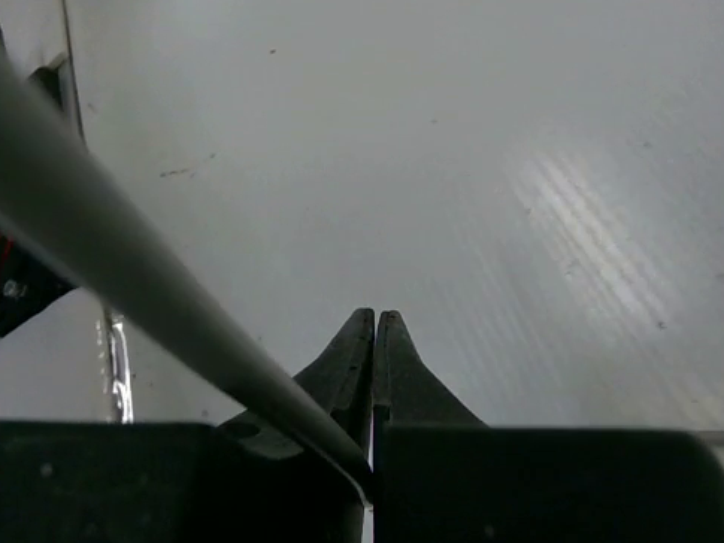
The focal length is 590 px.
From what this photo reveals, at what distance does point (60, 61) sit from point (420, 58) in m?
0.309

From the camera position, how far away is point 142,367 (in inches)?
11.80

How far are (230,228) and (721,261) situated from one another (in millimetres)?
218

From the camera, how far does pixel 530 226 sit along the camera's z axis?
0.718 ft

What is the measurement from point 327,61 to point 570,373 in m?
0.200

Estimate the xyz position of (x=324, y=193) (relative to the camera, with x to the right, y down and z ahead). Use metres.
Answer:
(-0.017, -0.037, 0.276)

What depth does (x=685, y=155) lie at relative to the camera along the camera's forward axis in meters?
0.197

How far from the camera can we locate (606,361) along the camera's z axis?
0.190 meters

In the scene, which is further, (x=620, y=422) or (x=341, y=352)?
(x=620, y=422)

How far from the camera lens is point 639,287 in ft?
0.630

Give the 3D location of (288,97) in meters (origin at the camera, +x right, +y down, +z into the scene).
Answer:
(-0.038, -0.092, 0.309)

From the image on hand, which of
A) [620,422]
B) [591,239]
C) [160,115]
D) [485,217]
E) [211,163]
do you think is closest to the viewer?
[620,422]

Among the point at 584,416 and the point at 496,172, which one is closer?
the point at 584,416

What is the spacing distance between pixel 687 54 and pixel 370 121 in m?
0.136

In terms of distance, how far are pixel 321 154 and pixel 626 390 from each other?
6.80 inches

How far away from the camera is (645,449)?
1.26 inches

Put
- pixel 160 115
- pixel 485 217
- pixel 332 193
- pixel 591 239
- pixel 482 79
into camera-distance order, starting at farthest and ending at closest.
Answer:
pixel 160 115
pixel 332 193
pixel 482 79
pixel 485 217
pixel 591 239

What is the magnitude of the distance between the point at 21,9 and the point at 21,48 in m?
0.049

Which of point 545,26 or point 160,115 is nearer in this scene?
point 545,26

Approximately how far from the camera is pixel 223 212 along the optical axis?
306 mm

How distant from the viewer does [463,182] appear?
239 millimetres

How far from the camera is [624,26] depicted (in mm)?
223

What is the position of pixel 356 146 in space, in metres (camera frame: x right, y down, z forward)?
(-0.002, -0.059, 0.275)
